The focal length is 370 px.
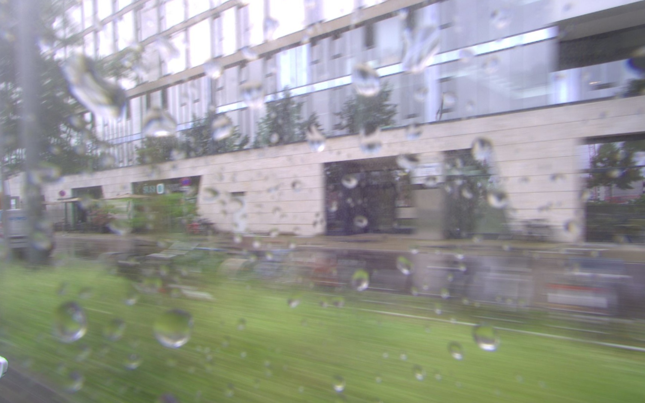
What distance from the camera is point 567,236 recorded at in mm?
13030

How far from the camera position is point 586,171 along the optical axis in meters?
13.1

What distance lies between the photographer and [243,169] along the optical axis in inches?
876

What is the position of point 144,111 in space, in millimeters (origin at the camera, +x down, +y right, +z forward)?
(-1019, -2109, 4464)

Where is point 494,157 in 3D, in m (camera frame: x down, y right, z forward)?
(-1.66, 6.80, 14.43)

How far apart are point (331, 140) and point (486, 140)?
7.40m

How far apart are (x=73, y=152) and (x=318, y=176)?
10.5 metres

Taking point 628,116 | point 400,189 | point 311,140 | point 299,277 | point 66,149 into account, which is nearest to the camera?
point 299,277

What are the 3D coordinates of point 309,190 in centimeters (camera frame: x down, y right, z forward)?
(-56, -70, 1950)

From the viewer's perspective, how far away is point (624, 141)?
41.4ft

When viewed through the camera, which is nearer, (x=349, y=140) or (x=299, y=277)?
(x=299, y=277)

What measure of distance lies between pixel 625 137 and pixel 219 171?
2011 cm

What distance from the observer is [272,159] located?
21.0m

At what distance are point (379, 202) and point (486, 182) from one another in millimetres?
7778

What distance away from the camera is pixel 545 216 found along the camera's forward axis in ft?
44.0

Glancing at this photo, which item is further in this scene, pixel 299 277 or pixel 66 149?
pixel 66 149

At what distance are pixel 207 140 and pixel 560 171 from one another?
23.4 m

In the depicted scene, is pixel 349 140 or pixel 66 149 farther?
pixel 349 140

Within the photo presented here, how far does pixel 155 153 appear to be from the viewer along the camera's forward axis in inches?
178

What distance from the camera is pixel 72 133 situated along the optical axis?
13495 mm

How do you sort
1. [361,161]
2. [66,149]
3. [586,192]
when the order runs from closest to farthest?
1. [586,192]
2. [66,149]
3. [361,161]

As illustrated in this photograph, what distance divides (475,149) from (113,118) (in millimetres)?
13709

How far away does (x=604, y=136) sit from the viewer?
12.5 meters
